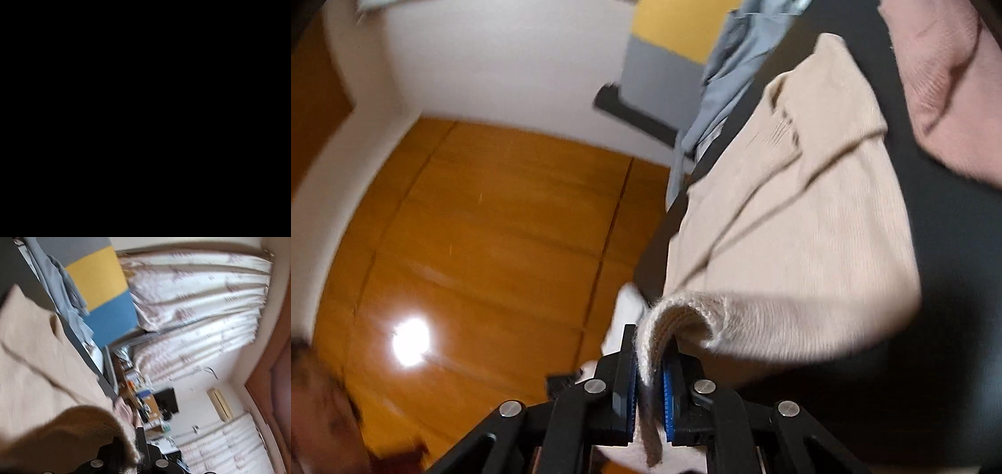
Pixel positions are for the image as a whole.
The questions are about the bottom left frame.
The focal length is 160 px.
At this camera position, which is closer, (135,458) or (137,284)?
(135,458)

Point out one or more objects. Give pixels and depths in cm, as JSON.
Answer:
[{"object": "wall panel", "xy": [96, 273], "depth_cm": 92.8}]

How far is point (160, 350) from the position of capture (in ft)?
6.10

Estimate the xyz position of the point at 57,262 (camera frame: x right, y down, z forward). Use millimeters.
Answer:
(-468, -561, 708)

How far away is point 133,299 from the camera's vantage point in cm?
135.4

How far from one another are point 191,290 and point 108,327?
0.86 meters

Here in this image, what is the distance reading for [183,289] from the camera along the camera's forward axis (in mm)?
1396

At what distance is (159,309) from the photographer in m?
1.46

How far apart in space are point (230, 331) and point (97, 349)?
5.671 feet

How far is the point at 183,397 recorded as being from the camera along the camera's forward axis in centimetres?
323.4

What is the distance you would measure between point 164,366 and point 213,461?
7.606 ft

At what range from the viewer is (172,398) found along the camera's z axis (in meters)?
2.90

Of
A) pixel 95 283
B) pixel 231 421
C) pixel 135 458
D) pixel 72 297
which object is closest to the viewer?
pixel 135 458

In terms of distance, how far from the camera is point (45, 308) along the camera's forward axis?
397 millimetres

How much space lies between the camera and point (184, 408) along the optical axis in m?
3.33

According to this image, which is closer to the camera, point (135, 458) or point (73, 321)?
point (135, 458)

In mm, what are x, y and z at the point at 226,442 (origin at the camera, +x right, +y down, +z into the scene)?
(1781, 1716, 2730)

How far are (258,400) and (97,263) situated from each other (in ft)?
11.35
